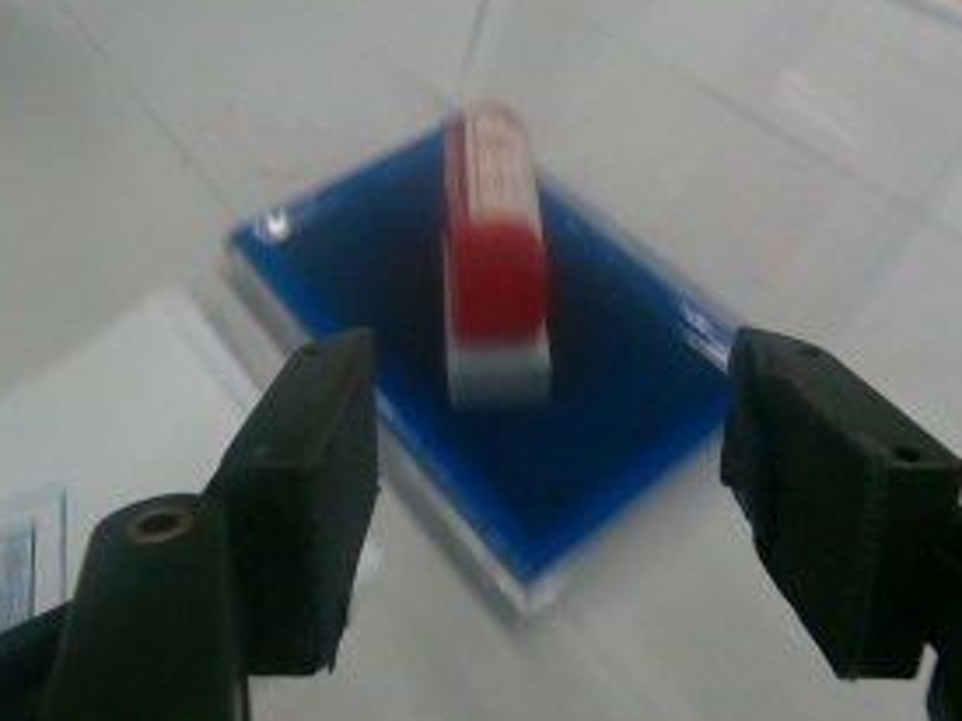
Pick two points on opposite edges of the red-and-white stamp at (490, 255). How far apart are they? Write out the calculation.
Physical span ≈ 2.2 cm
Opposite edges: (446, 255), (547, 255)
Apparent span = 547 - 446 = 101 px
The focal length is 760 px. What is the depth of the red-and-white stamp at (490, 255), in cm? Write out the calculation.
Depth = focal length · physical span / apparent span = 760 · 2.2 / 101 = 16.6 cm
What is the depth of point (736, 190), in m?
0.248
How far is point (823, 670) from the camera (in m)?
0.159
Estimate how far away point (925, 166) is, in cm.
25.3
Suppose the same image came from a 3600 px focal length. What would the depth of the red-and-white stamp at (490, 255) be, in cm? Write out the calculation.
Depth = focal length · physical span / apparent span = 3600 · 2.2 / 101 = 78.4 cm
